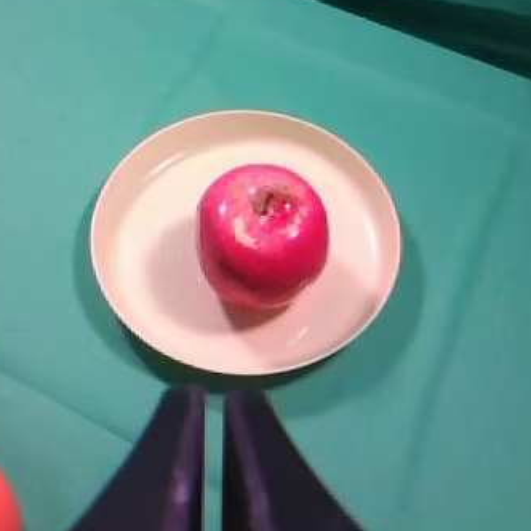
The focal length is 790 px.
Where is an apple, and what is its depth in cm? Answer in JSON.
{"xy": [264, 232], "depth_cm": 41.2}
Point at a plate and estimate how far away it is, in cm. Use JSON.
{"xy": [151, 277], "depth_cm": 47.6}
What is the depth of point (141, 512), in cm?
8.3
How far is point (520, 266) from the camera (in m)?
0.48
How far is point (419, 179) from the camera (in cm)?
51.6
